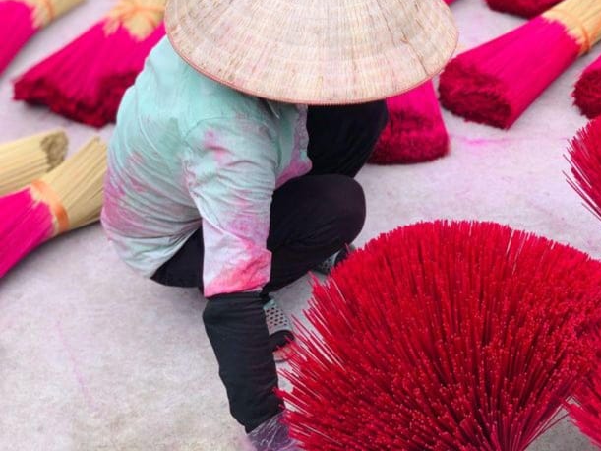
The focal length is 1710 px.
- point column 151, row 320 distance to camera: 8ft
- depth at the pink incense bundle near column 526, row 59: 9ft
- estimated 3D distance, the conical straw hat near column 311, row 17 to the pink incense bundle near column 526, row 59: 3ft
- point-to-point distance point column 380, row 272–point column 151, row 320: 2ft
